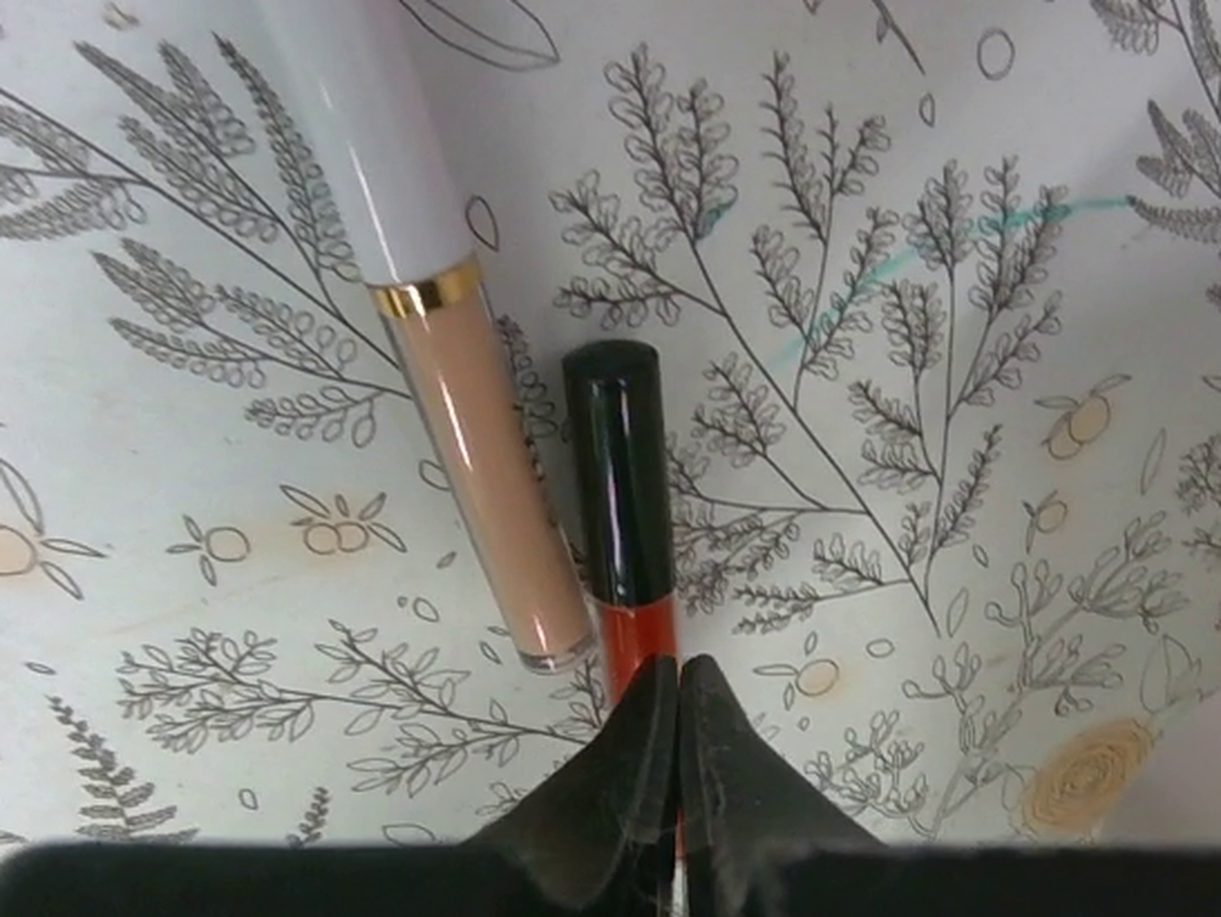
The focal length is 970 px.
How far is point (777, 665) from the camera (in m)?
0.18
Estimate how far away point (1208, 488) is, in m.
0.20
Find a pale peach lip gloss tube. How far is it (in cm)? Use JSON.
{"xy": [363, 124], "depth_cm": 10.4}
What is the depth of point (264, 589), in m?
0.14
